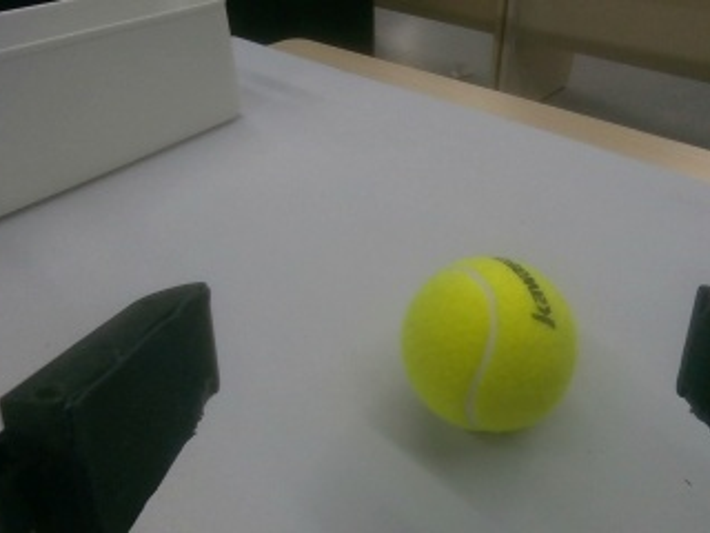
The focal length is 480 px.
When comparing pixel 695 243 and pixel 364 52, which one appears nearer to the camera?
pixel 695 243

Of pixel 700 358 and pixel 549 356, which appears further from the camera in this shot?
pixel 549 356

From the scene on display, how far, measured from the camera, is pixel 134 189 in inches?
14.04

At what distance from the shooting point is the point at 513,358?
6.23 inches

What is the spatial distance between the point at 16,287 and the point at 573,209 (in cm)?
33.6

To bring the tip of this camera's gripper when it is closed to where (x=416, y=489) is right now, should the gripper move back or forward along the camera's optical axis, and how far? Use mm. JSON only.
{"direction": "forward", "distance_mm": 71}

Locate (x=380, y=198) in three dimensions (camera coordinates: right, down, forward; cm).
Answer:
(1.8, -4.6, 32.9)

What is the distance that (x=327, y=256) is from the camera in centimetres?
28.8

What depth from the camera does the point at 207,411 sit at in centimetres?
21.6

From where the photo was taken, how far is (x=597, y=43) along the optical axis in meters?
1.474

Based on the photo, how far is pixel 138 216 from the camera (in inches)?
13.04

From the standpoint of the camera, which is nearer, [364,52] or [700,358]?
[700,358]

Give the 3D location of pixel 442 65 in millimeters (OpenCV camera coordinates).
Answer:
(442, -1007, 2381)

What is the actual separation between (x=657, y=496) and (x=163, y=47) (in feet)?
1.300

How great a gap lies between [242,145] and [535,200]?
23.3cm

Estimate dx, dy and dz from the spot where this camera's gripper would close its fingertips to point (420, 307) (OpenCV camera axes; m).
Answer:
(0.005, 0.009, 0.067)

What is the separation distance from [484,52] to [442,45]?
24.9 centimetres

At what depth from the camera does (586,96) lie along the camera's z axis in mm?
2047

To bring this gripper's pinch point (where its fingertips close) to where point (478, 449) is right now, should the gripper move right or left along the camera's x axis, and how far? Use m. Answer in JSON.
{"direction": "right", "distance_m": 0.030}

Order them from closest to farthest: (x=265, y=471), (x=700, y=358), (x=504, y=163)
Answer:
1. (x=700, y=358)
2. (x=265, y=471)
3. (x=504, y=163)

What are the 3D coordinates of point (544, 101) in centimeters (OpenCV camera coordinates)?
(83.3, -72.6, 204.0)

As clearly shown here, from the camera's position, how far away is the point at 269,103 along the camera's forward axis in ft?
1.501

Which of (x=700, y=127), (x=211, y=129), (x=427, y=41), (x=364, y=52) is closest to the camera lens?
(x=211, y=129)

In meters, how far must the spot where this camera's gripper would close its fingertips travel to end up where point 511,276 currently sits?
0.070

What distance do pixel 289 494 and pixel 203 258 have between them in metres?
0.156

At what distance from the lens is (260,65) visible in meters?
0.536

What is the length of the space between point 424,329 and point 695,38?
5.117 ft
